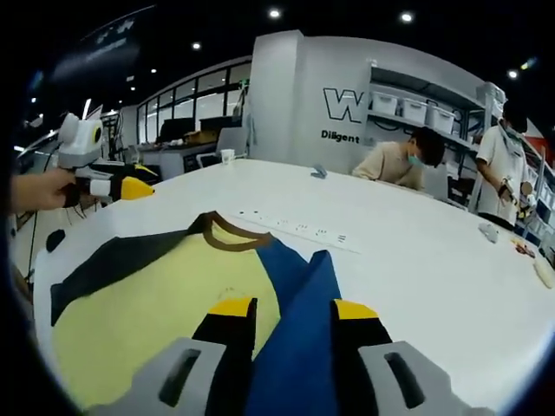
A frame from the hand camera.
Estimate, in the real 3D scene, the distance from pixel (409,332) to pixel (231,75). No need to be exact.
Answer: 419 cm
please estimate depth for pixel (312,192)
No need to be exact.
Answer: 58 cm
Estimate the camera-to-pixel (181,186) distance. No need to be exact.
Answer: 57 cm
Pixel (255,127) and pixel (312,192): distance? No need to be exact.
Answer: 217 cm
